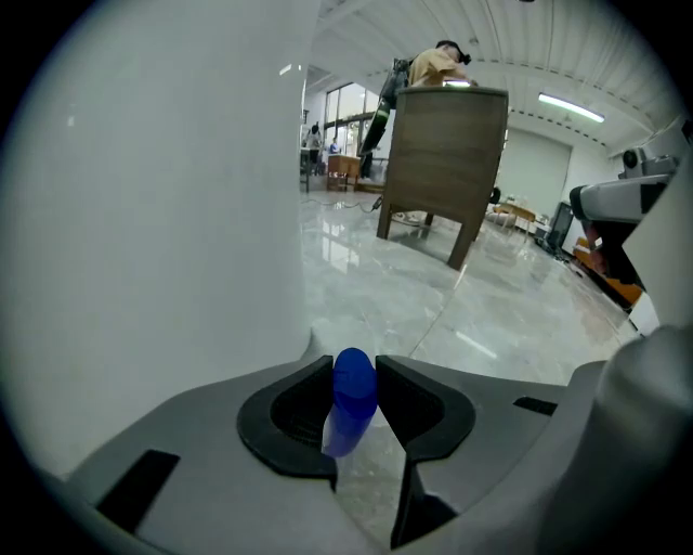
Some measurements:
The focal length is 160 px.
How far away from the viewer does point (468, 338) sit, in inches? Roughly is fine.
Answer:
14 in
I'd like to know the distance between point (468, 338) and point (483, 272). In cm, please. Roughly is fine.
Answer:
50 cm
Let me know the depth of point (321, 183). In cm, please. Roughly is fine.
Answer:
319 cm
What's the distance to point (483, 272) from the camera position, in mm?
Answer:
673 mm
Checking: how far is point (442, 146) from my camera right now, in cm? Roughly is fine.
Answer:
50 cm
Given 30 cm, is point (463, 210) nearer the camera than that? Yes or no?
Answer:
no
